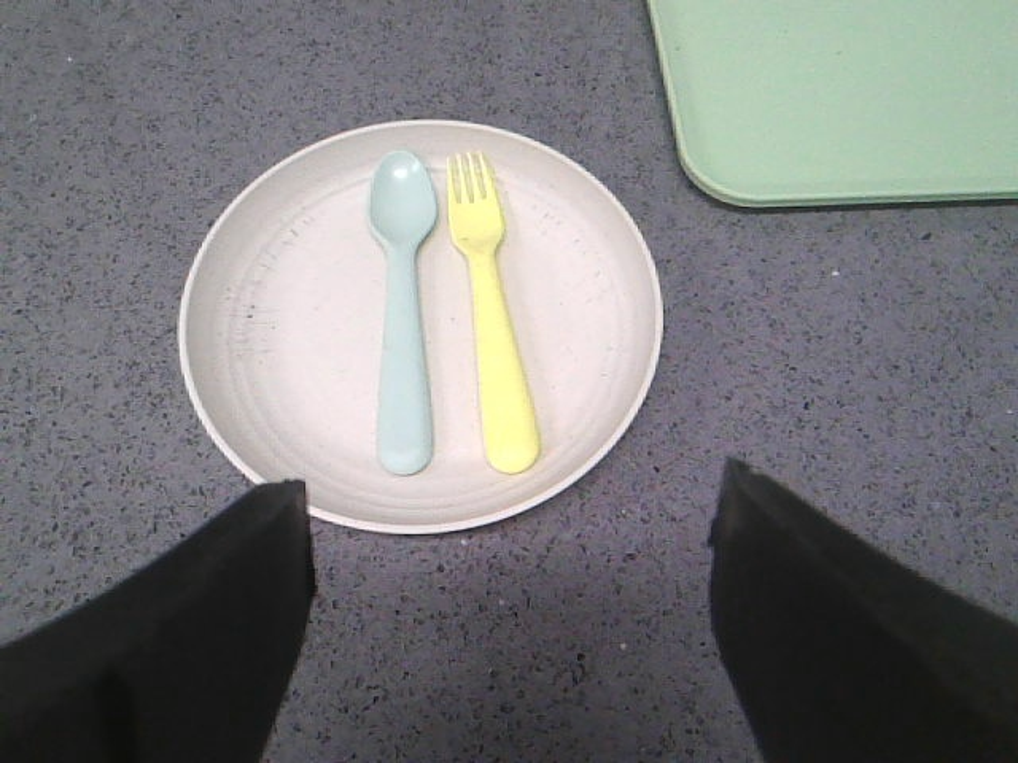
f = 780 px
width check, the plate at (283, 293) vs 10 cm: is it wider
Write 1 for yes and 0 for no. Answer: 1
